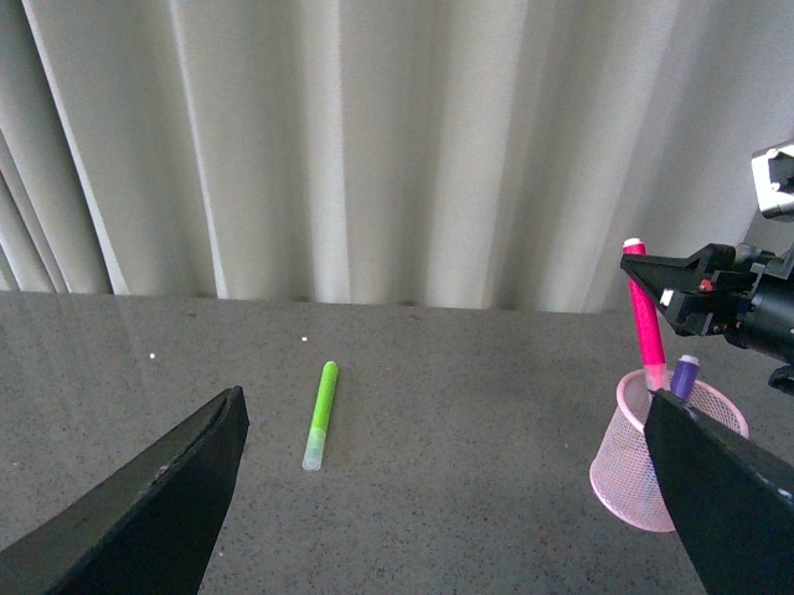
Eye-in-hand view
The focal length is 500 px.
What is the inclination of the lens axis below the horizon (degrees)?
31°
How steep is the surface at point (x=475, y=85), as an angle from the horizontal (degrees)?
85°
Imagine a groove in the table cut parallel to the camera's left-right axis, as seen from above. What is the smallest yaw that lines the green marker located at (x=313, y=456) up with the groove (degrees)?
88°
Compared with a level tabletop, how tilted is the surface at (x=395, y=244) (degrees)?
87°
